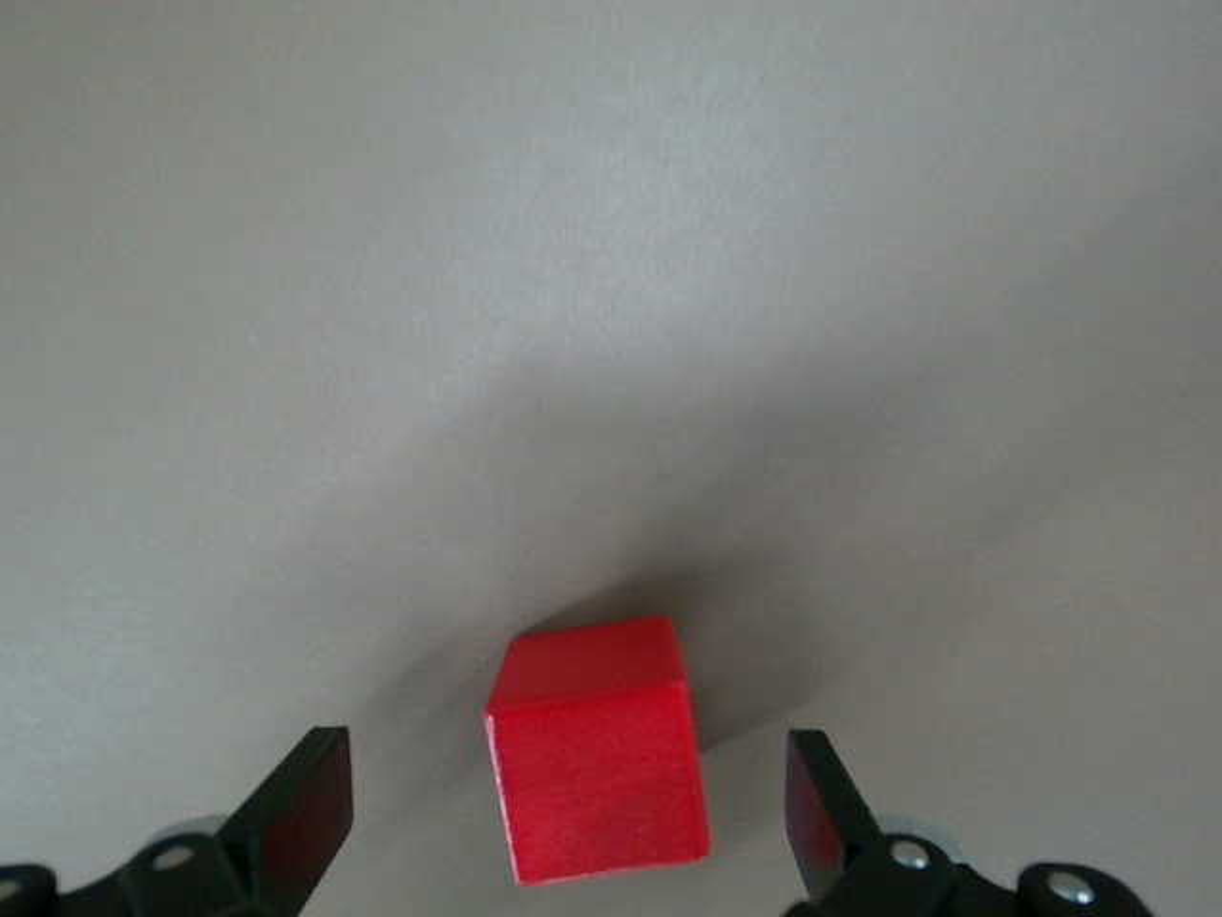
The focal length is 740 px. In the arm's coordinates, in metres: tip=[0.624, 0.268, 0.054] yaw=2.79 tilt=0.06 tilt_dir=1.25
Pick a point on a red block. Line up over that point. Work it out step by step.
Red block: pixel (596, 774)
Spot straight below the gripper: (571, 741)
Error right in the image ≈ 0.005 m
Error up in the image ≈ -0.009 m
Image right, in the arm's axes = (cos(yaw), sin(yaw)) = (cos(2.79), sin(2.79)) = (-0.939, 0.344)
Image up, in the arm's axes = (-sin(yaw), cos(yaw)) = (-0.344, -0.939)
Move = error right × image right + error up × image up = 0.005 × (-0.939, 0.344) + (-0.009) × (-0.344, -0.939) = (-0.002, 0.010) m
Target = tip + move = (0.624, 0.268) + (-0.002, 0.010) = (0.622, 0.278) m
Distance to move = √((-0.002)² + 0.010²) = 0.010 m
Lined up to begin with (within 0.02 m)? 0.010 < 0.02, so yes
